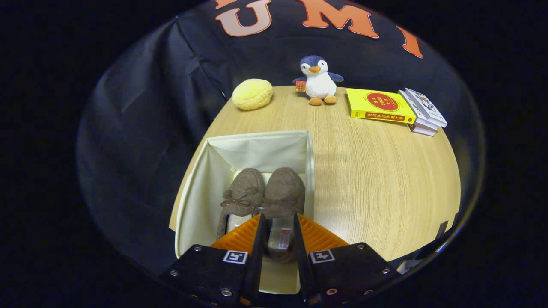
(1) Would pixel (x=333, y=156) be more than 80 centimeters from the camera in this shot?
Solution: No
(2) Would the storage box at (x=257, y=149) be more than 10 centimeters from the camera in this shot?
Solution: Yes
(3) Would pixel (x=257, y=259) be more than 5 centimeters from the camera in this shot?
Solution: Yes
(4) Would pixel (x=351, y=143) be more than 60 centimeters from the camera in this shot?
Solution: No
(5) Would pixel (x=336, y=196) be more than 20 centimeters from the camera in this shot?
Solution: Yes
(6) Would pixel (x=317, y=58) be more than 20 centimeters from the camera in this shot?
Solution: Yes
